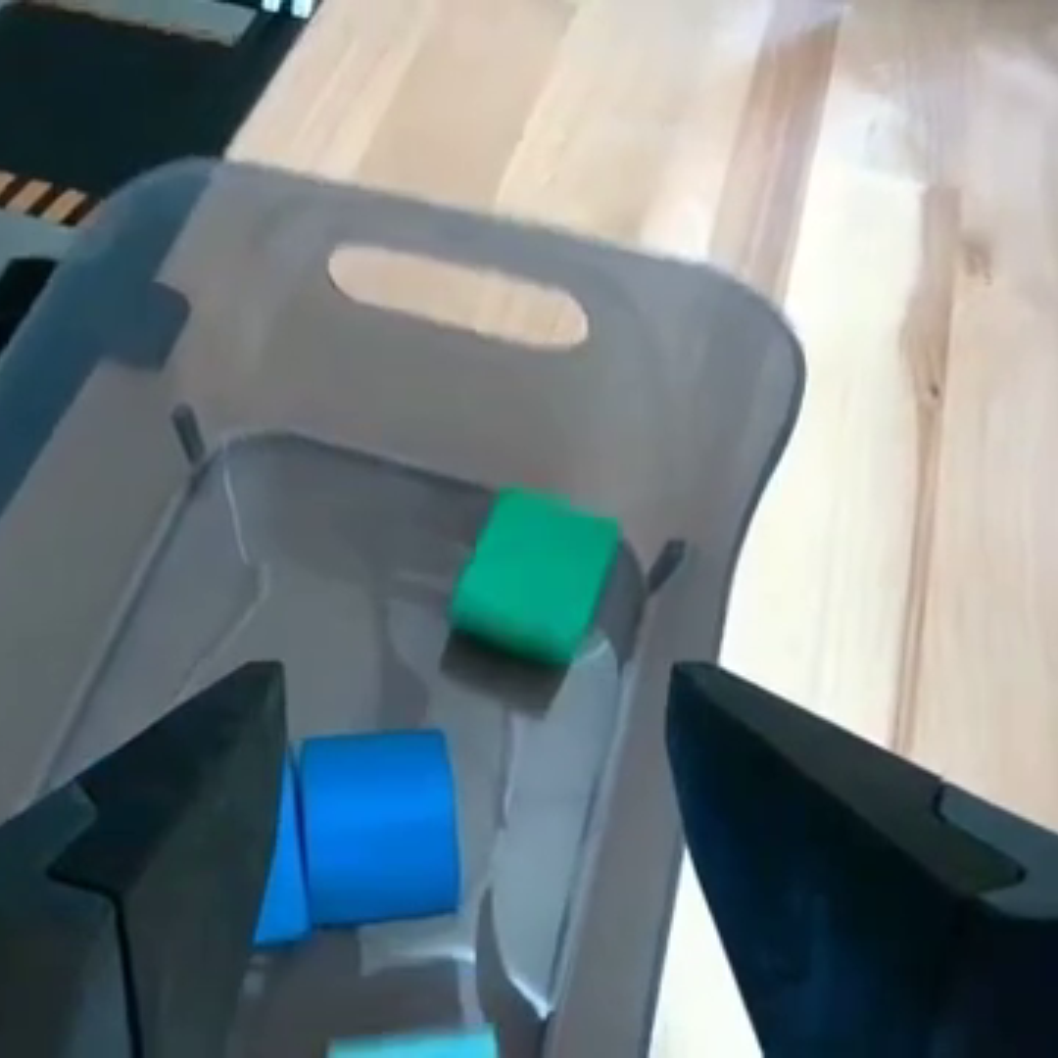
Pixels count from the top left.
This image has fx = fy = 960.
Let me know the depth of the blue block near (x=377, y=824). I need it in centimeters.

approx. 18.2 cm

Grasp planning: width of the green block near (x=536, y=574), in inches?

approx. 1.2 in

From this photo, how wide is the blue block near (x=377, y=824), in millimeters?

approx. 30 mm

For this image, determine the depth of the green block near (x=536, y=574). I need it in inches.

approx. 8.3 in

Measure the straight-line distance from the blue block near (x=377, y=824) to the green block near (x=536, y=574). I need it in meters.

approx. 0.064 m

